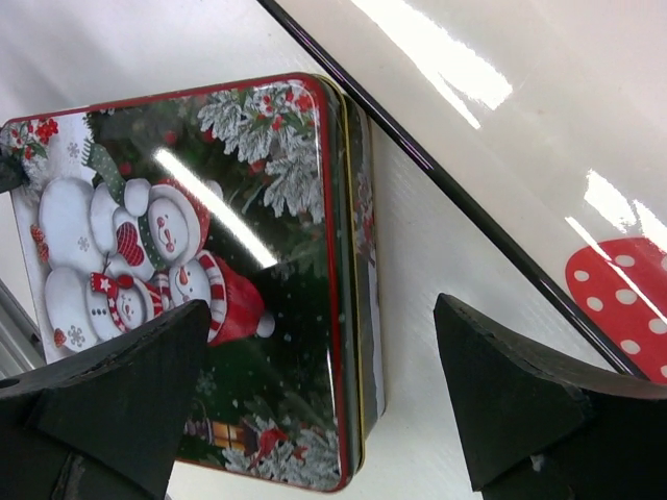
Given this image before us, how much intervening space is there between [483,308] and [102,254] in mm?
179

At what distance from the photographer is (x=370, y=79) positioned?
18.5 centimetres

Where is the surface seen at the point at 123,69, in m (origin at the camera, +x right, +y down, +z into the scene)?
(-0.128, -0.111, 0.245)

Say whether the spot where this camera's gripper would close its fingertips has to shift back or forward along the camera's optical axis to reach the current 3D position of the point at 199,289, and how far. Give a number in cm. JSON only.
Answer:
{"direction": "forward", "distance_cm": 2.6}

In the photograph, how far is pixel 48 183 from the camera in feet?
0.640

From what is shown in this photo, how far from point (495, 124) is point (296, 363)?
12.7 cm

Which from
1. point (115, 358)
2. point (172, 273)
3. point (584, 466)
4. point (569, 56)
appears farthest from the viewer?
point (172, 273)

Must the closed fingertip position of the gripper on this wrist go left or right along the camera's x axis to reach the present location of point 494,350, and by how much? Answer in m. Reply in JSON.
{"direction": "right", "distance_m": 0.041}

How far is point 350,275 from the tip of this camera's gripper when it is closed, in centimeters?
1.8

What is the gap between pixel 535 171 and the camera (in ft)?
0.547

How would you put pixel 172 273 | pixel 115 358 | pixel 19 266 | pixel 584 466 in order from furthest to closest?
pixel 19 266
pixel 172 273
pixel 115 358
pixel 584 466

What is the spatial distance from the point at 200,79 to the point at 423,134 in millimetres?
129

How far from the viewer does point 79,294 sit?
20.3cm

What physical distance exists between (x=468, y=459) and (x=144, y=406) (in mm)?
87

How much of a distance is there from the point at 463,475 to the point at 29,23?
0.382 meters

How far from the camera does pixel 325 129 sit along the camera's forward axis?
14.4cm

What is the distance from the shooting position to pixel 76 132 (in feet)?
0.599

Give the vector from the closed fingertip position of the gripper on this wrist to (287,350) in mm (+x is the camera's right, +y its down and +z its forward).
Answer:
(-14, 20, 15)

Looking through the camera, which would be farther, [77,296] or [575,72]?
[77,296]

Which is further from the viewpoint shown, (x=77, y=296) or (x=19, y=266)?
(x=19, y=266)

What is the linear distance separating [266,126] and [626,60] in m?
0.133

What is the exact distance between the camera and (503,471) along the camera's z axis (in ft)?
0.292

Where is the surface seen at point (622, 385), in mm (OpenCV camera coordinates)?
(48, 22, 68)

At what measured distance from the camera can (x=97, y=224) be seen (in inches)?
7.45

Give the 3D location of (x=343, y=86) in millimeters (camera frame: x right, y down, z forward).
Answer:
(4, -78, 192)

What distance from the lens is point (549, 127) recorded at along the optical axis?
0.161 m
